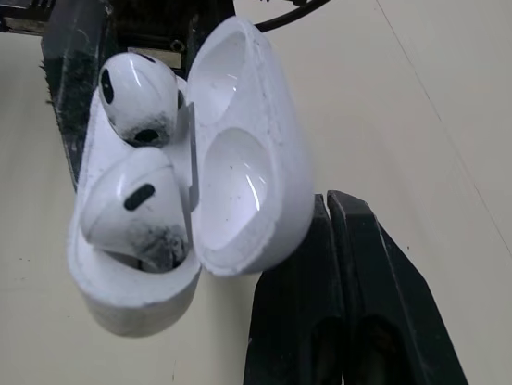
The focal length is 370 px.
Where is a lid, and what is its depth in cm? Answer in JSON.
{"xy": [246, 149], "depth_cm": 6.0}
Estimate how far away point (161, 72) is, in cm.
7.0
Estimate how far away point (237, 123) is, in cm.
6.2
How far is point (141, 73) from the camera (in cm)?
6.6
